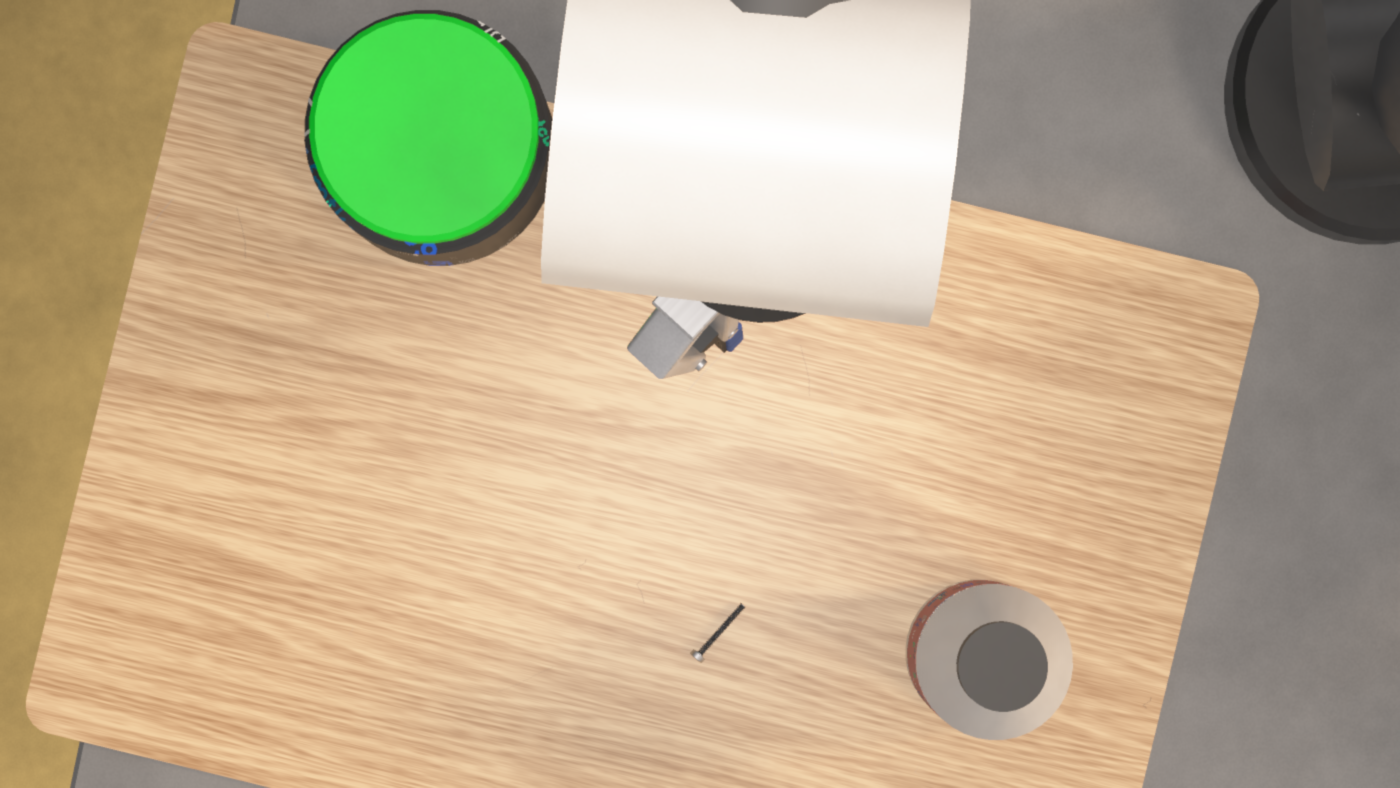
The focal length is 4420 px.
Can you tell how far the jar near (430, 137) is from the camera? A rough figure will do. Answer in a sentence. Answer: The distance between the lens and the jar near (430, 137) is 1.5 meters.
dist the bolt near (720, 630) to the jar near (430, 137)? A rough figure will do. Answer in a sentence. Answer: The segment joining the bolt near (720, 630) and the jar near (430, 137) has a length of 0.2 meters.
What's the camera's distance to the bolt near (720, 630)? A rough figure will do. Answer in a sentence. Answer: The bolt near (720, 630) appears at a camera distance of 1.6 meters.
Roughly how far is pixel (157, 148) from the bottle near (989, 659) in the actual scene? A rough figure will do. Answer in a sentence. Answer: distance from pixel (157, 148) to the bottle near (989, 659) is roughly 1.2 meters
Who is nearer to the camera, pixel (957, 651) or pixel (157, 148)? Answer in a sentence. Answer: Of pixel (157, 148) and pixel (957, 651), the one nearer the lens is pixel (957, 651).
